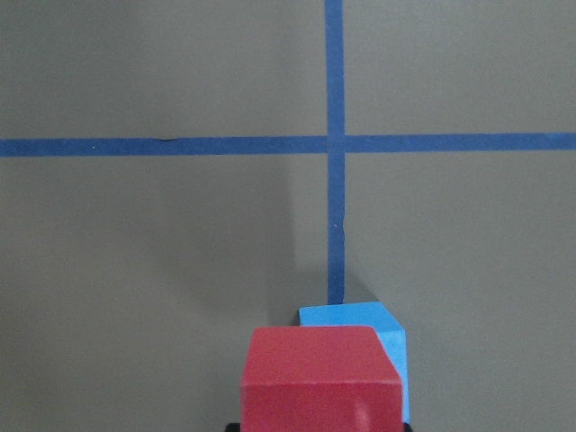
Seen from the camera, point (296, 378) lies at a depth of 13.5 cm.
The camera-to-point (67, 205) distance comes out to 23.8 cm.
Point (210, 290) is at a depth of 24.6 cm.
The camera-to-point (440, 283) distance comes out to 25.0 cm.
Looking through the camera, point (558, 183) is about 24.7 cm away.
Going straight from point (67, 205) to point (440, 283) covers 22.2 cm.
